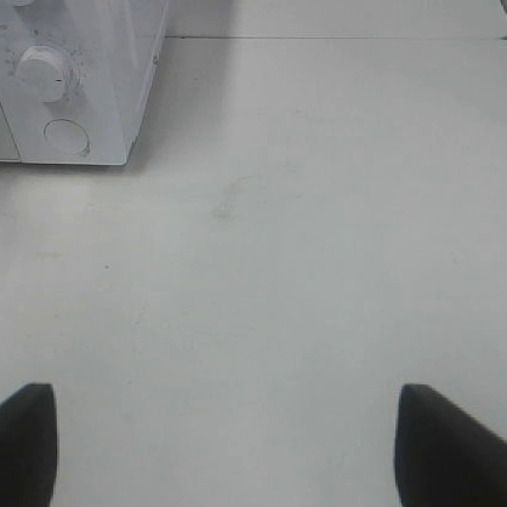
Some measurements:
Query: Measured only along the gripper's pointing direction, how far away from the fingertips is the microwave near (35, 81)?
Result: 0.365 meters
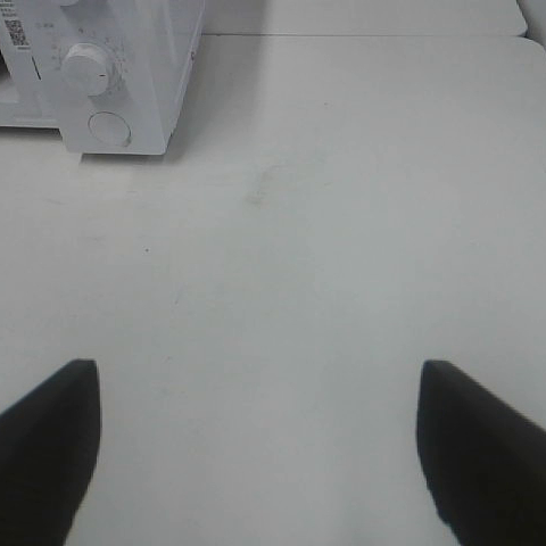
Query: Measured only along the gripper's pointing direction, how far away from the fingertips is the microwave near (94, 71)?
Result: 0.362 meters
